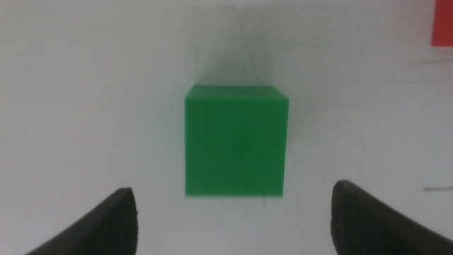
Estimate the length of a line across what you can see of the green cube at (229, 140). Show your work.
Physical span ≈ 5.1 cm
Edges: (186, 140), (285, 141)
Span in pixels = sqrt((285 - 186)^2 + (141 - 140)^2) = 99 px
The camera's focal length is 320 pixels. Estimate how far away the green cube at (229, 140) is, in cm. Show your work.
Depth = focal length * physical span / span in pixels = 320 * 5.1 / 99 = 16.5 cm
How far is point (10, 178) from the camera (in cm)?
20.3
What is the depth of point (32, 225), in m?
0.21
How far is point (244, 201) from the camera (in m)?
0.22
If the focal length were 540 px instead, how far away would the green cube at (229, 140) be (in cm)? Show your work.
Depth = focal length * physical span / span in pixels = 540 * 5.1 / 99 = 27.8 cm
